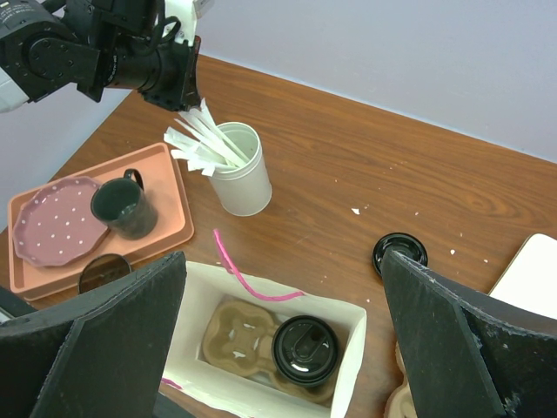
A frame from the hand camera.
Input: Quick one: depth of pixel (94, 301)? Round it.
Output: Roughly 9 centimetres
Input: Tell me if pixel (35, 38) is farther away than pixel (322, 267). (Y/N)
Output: N
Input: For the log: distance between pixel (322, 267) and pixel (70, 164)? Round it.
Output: Roughly 62 centimetres
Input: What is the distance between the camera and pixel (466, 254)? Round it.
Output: Roughly 60 centimetres
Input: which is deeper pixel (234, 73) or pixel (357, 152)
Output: Pixel (234, 73)
